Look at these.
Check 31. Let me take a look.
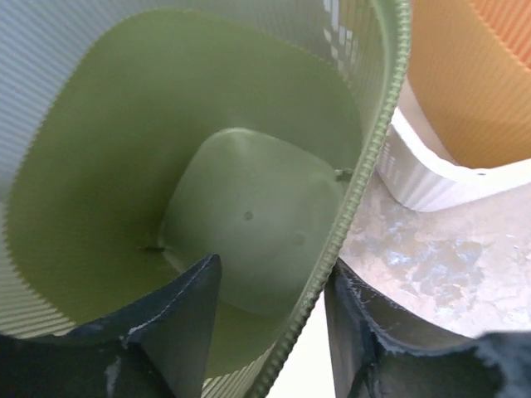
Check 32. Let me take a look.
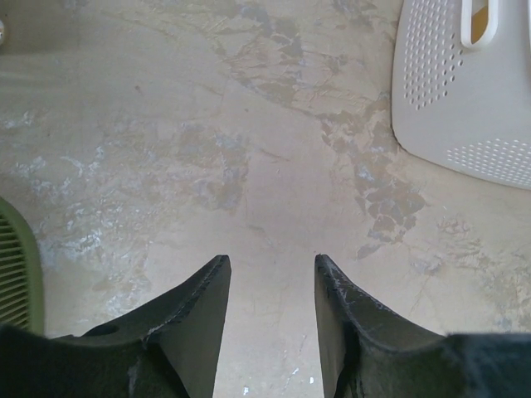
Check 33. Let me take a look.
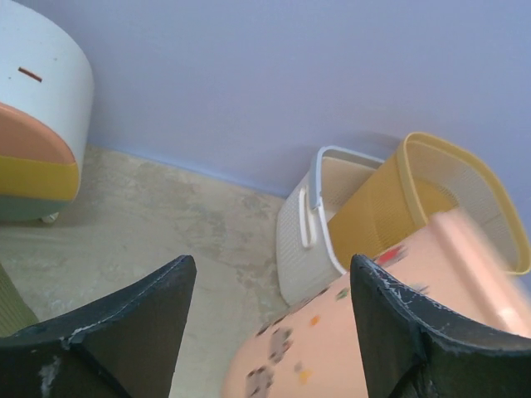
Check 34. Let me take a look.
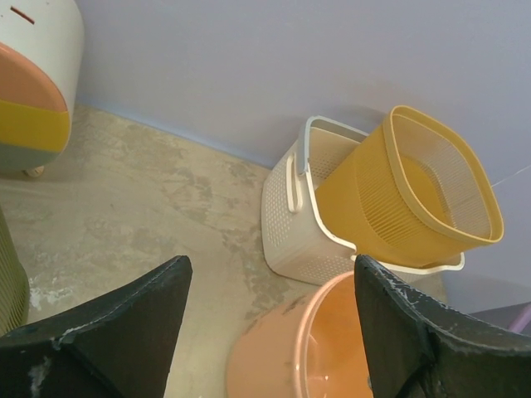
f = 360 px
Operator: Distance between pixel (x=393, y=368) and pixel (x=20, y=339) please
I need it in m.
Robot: 0.084 metres
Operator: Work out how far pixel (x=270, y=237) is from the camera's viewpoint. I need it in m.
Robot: 0.673 metres
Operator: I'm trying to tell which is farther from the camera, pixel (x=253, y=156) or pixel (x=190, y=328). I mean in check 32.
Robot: pixel (x=253, y=156)
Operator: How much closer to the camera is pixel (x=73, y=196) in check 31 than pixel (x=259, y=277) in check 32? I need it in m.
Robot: 0.084 metres
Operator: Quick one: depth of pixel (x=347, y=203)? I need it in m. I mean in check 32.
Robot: 0.402 metres
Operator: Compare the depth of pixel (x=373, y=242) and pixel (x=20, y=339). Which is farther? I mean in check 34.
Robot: pixel (x=373, y=242)
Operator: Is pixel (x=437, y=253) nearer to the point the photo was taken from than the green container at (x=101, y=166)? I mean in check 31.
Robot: no
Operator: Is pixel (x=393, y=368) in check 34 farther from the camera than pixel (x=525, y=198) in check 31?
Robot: no
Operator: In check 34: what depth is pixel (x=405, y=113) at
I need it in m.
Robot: 0.621 metres
